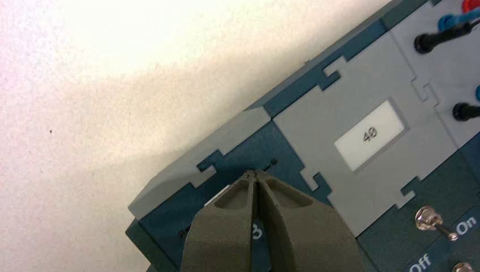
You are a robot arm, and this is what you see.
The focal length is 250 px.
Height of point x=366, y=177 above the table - 0.09m
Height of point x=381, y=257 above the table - 0.09m
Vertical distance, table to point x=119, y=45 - 0.00m
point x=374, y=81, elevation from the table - 0.09m
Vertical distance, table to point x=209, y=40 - 0.00m
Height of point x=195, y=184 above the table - 0.09m
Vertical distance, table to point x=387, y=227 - 0.09m
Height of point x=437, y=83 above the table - 0.09m
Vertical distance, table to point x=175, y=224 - 0.09m
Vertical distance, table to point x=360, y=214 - 0.09m
